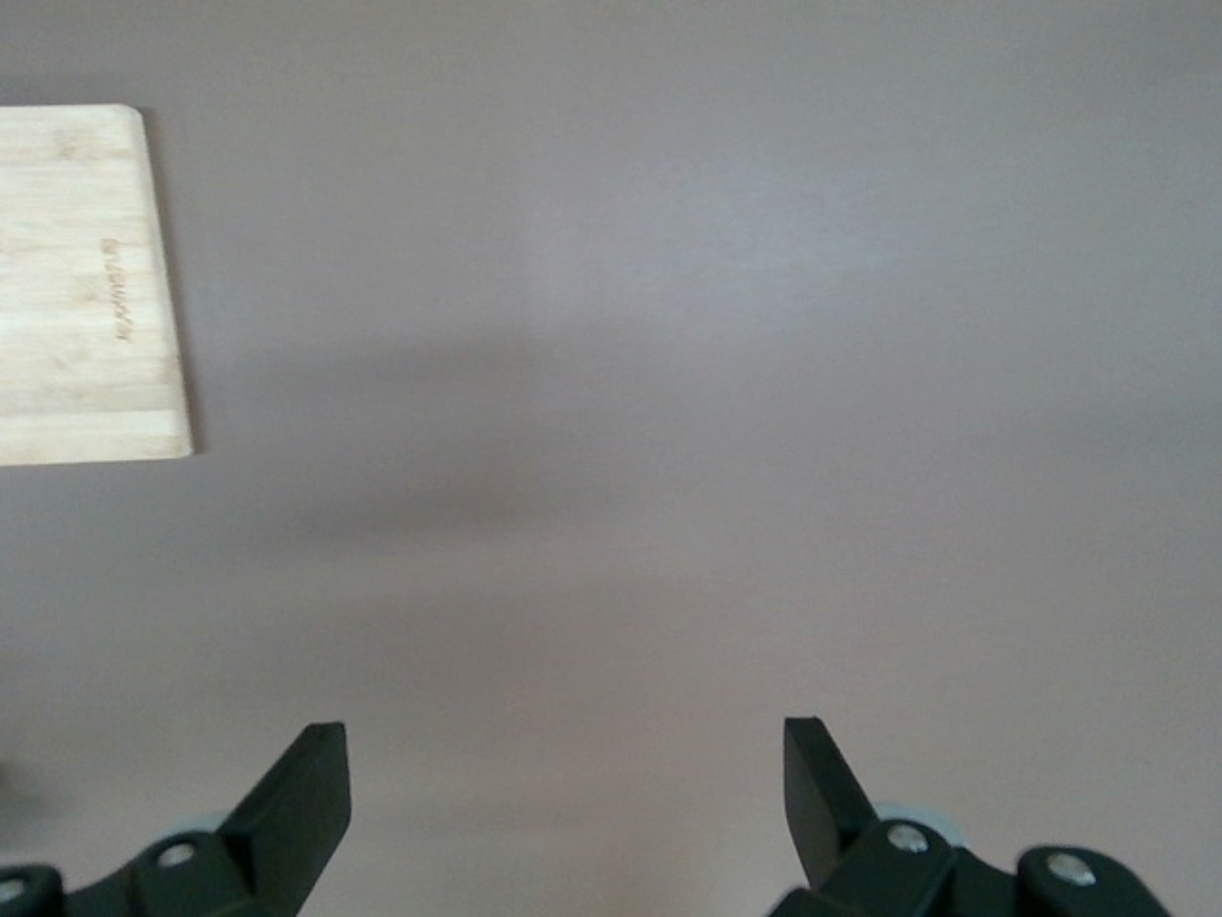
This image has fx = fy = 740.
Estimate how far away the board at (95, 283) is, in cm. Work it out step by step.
Actual size ≈ 24.6 cm
Edge pixels: (95, 106), (95, 461)
Size in pixels = 461 - 106 = 355 px
Depth = focal length * actual size / size in pixels = 740 * 24.6 / 355 = 51.3 cm
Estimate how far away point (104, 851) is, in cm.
62.1
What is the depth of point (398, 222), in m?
0.52
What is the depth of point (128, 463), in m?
0.55
